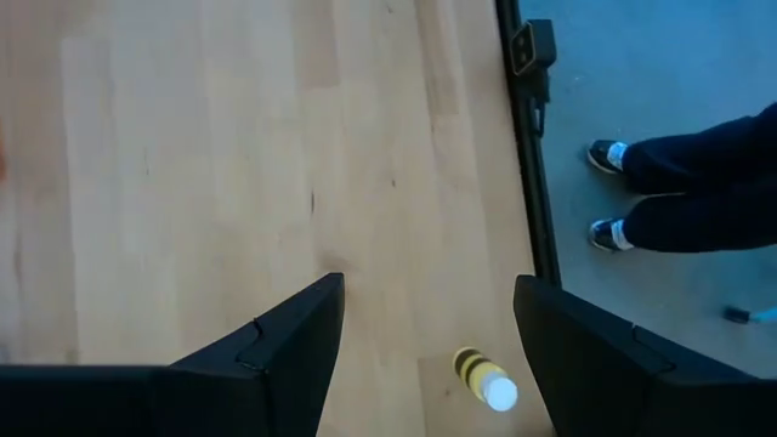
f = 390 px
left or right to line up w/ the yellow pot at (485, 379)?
right
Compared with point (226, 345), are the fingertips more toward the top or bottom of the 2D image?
top
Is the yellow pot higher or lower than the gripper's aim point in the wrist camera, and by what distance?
down by 18.5 centimeters
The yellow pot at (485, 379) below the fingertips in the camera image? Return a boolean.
true
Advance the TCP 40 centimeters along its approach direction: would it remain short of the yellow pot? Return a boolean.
false
